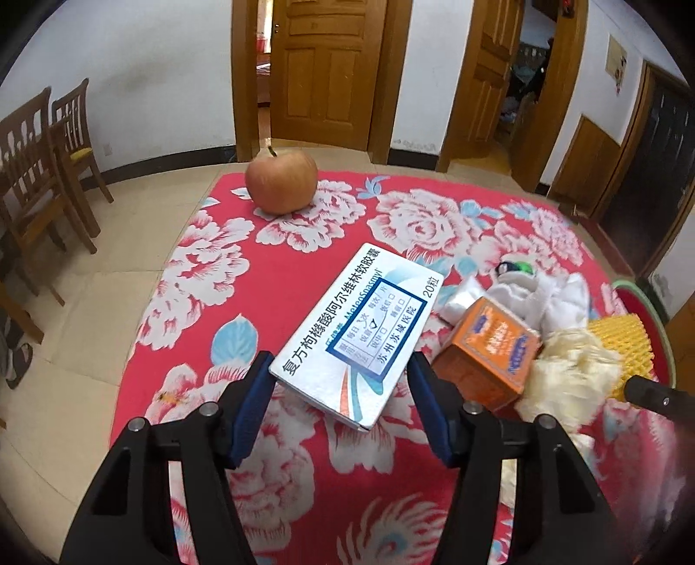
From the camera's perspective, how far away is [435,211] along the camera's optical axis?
283 mm

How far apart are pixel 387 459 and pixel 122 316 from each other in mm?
1081

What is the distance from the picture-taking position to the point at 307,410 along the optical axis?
0.451 ft

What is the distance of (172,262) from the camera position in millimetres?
202

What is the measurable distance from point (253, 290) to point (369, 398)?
0.13 metres

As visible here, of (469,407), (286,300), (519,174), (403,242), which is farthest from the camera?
(519,174)

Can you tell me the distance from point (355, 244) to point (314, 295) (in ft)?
0.22

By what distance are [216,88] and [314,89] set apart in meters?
0.69

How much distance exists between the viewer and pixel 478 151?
2.00 m

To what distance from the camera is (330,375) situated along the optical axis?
10.3cm

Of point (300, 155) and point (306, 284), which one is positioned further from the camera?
point (300, 155)

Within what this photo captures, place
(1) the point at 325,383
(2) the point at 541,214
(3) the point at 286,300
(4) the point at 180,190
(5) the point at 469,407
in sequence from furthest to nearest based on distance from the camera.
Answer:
(4) the point at 180,190, (2) the point at 541,214, (3) the point at 286,300, (1) the point at 325,383, (5) the point at 469,407

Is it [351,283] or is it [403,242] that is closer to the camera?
[351,283]

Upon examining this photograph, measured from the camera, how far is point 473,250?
0.24 m

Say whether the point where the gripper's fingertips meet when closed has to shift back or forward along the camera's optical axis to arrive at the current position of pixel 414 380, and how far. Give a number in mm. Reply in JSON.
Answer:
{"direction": "back", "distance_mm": 27}

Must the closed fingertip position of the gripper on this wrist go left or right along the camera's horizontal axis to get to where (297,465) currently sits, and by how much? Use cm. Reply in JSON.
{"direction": "left", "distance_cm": 2.4}

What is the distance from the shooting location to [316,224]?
24.8cm

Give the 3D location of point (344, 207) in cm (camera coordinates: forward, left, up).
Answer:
(27.0, 0.0, 8.3)

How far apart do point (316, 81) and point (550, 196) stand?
2150 millimetres

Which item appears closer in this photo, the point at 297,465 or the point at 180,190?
the point at 297,465

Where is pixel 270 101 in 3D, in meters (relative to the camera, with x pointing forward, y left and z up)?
(1.601, 0.558, 1.409)

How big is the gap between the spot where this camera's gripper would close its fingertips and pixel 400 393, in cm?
4.7

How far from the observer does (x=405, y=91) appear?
1.24 m

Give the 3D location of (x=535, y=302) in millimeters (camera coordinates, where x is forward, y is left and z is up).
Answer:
(157, -138, -11)

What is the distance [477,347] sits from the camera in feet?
0.40

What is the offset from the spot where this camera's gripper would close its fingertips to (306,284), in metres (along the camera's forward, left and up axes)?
(0.068, 0.028, 0.037)

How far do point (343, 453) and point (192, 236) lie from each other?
0.749 feet
